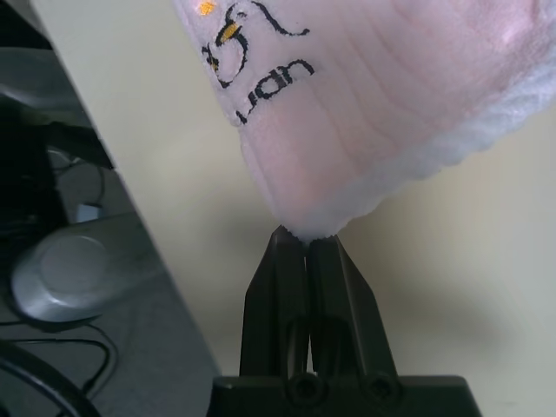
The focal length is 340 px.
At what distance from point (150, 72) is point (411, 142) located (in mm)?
131

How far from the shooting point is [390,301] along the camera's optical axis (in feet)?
0.447

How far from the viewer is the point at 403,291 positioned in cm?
13.5

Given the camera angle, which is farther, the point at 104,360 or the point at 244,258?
the point at 104,360

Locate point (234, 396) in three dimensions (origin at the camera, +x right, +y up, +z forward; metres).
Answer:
(-0.007, -0.034, 0.062)

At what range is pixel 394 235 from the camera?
13.6cm

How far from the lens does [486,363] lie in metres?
0.122

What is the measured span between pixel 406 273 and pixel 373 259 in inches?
0.52

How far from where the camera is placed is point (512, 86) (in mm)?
110

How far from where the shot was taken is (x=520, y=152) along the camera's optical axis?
0.406 ft

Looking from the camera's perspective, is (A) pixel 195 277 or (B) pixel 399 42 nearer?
(B) pixel 399 42

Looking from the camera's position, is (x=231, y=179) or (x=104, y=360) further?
(x=104, y=360)

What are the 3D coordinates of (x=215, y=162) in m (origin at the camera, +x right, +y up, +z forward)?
(-0.027, 0.021, 0.159)

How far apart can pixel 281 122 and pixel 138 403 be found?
1.255m

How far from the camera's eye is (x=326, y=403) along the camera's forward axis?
0.203 ft

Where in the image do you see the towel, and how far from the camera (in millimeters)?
(374, 104), 110 millimeters

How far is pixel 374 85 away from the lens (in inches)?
4.38

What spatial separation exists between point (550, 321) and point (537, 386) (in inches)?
0.91
